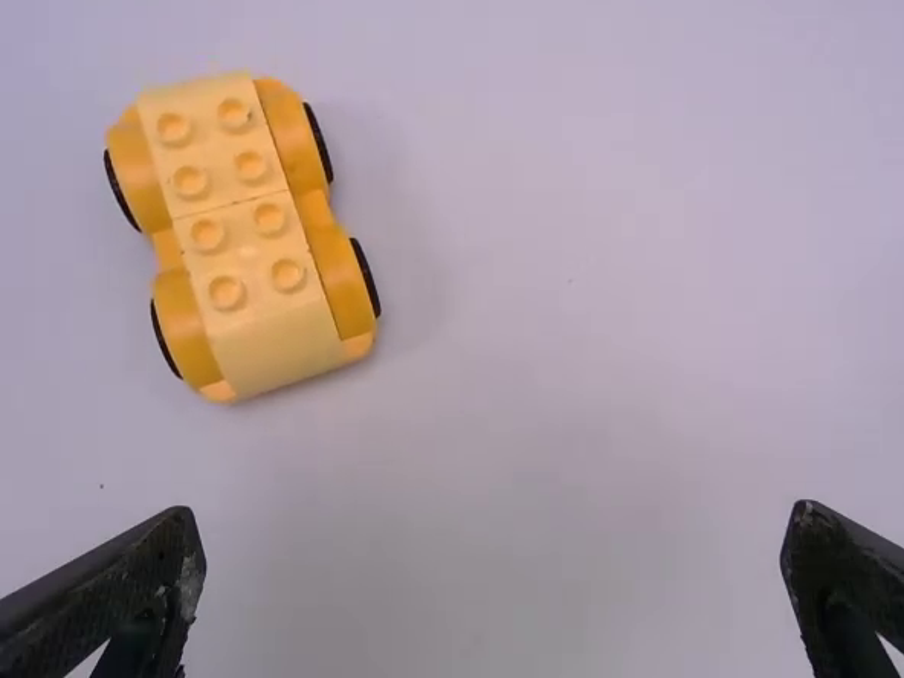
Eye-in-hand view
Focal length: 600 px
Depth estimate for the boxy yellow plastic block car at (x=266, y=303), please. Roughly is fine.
158 mm
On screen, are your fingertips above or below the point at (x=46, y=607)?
Above
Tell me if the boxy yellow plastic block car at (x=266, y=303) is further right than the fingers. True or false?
False
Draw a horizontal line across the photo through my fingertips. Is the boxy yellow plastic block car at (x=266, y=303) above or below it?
Above
